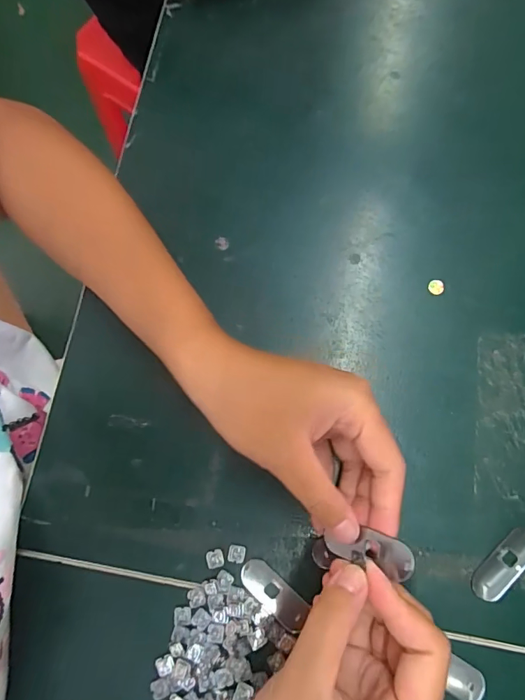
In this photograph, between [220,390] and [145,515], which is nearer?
[220,390]

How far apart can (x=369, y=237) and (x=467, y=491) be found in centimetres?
18.4

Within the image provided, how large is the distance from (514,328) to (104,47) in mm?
782

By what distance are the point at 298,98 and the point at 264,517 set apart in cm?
30.7

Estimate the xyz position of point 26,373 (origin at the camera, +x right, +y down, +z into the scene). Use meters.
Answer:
(-0.205, 0.024, 0.405)

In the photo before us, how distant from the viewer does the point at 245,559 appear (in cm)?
25.9

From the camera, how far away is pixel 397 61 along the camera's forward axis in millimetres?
344

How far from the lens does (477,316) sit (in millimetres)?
283

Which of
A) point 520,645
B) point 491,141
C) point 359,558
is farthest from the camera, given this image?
point 491,141

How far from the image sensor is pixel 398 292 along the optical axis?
0.969 feet

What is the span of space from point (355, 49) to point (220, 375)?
0.970 feet

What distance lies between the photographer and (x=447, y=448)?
0.262 meters

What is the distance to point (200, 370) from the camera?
220 mm

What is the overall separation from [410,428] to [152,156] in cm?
27.9

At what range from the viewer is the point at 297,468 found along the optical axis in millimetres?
201

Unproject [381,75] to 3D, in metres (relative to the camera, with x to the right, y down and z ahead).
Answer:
(0.097, -0.212, 0.341)

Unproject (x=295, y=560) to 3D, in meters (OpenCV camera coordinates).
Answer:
(0.023, 0.130, 0.256)

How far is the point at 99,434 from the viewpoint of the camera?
293mm

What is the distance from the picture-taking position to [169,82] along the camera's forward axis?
0.362 meters

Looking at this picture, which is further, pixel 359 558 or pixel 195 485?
pixel 195 485

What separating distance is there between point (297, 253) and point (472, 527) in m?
0.216

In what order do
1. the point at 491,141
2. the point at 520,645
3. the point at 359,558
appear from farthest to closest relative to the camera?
1. the point at 491,141
2. the point at 520,645
3. the point at 359,558

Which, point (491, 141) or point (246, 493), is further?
point (491, 141)
